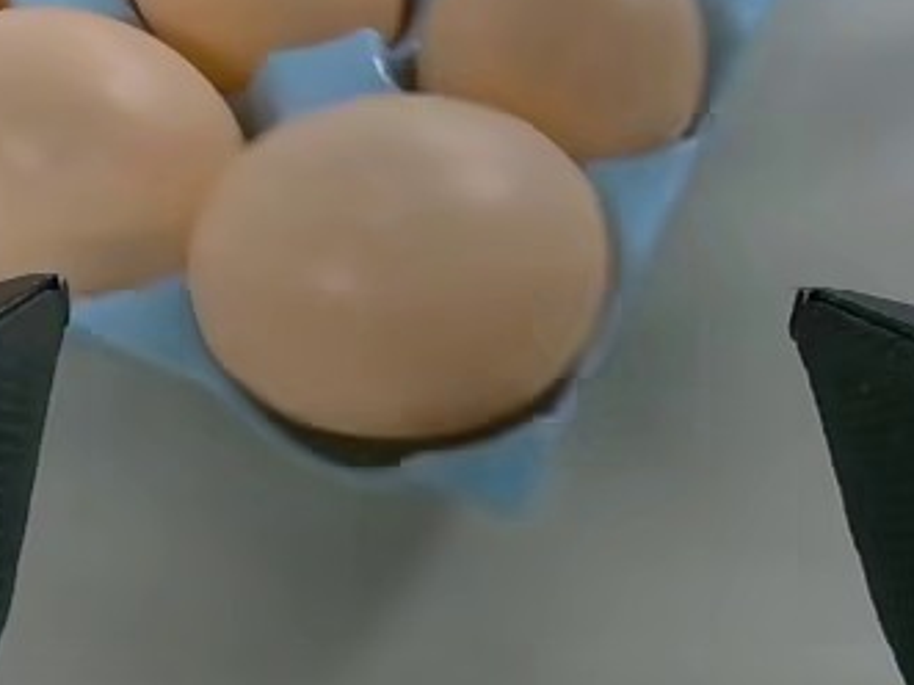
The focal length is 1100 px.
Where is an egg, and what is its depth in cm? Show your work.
Location: (396, 274)
Edges: (189, 266), (608, 266)
Span in pixels = 608 − 189 = 419 px
Physical span ≈ 4.8 cm
Distance from the camera = focal length × physical span / span in pixels = 1100 × 4.8 / 419 = 12.6 cm
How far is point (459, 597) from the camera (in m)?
0.137
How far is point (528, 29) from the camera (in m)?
0.148
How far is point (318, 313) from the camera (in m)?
0.116
